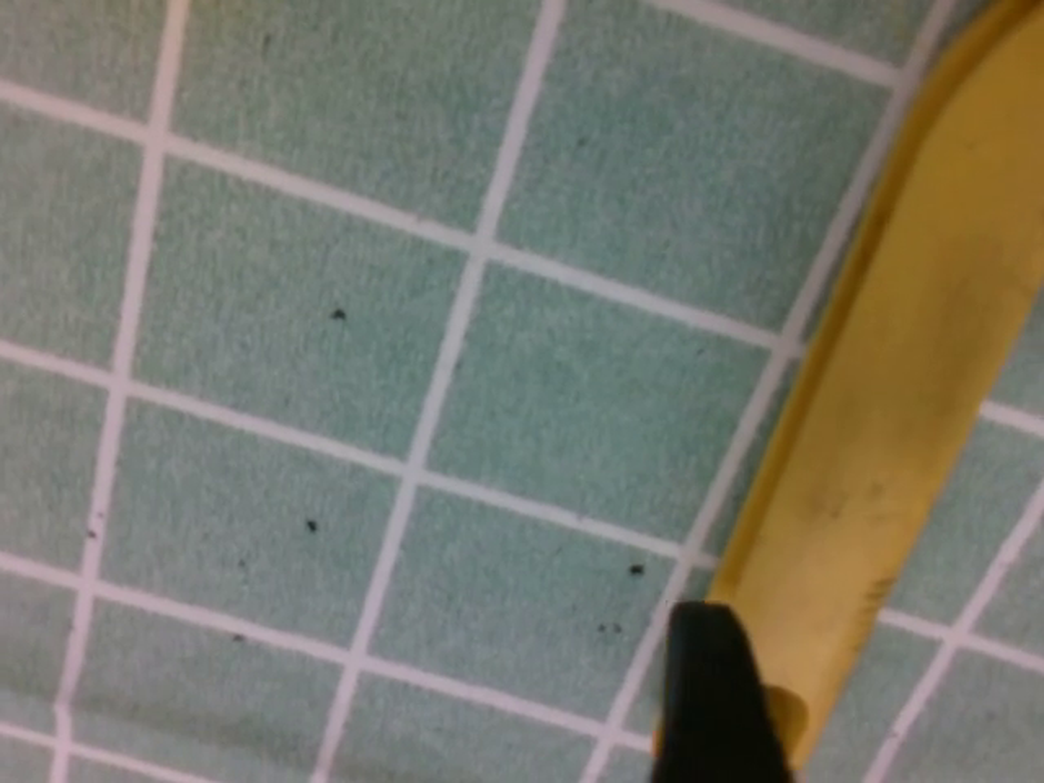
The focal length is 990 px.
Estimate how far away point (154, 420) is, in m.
0.160
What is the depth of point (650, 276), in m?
0.147
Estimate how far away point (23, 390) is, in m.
0.159
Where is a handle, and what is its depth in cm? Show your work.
Pixel: (889, 424)
Edge pixels: (817, 338), (977, 411)
Apparent size = sqrt((977 - 817)^2 + (411 - 338)^2) = 176 px
Real size: about 2.5 cm
Distance from the camera = focal length * real size / apparent size = 990 * 2.5 / 176 = 14.1 cm
